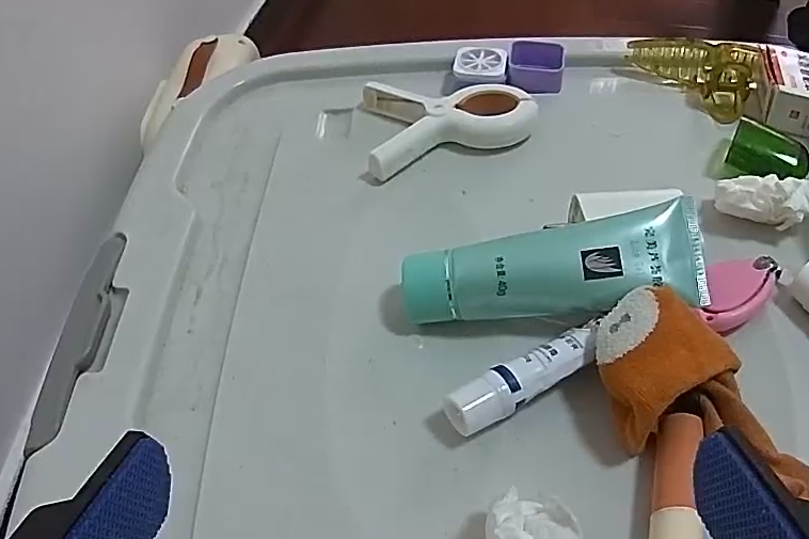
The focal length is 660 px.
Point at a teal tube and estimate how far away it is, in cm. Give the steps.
Location: (587, 266)
Edge pixels: (400, 285), (702, 249)
Apparent size = sqrt((702 - 400)^2 + (285 - 249)^2) = 304 px
Actual size ≈ 11.9 cm
Distance from the camera = focal length * actual size / apparent size = 660 * 11.9 / 304 = 25.8 cm
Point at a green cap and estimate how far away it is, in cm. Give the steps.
Location: (427, 295)
Edge pixels: (422, 252), (431, 322)
Apparent size = sqrt((431 - 422)^2 + (322 - 252)^2) = 71 px
Actual size ≈ 2.8 cm
Distance from the camera = focal length * actual size / apparent size = 660 * 2.8 / 71 = 26.0 cm
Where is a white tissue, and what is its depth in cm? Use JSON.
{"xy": [782, 204], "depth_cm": 27.2}
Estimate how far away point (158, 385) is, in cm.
24.7
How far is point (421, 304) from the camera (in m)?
0.252
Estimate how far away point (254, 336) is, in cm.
26.2
